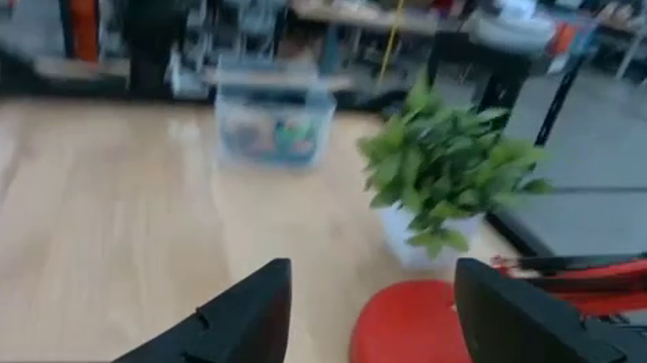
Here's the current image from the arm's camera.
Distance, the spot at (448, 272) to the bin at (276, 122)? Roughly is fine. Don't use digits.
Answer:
twenty-five centimetres
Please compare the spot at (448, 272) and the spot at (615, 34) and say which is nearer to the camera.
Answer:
the spot at (448, 272)
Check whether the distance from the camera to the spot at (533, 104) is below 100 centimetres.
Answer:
nope
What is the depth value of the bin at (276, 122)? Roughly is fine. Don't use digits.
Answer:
fifty-one centimetres
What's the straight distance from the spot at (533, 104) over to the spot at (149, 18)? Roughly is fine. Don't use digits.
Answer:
two hundred eighty-three centimetres
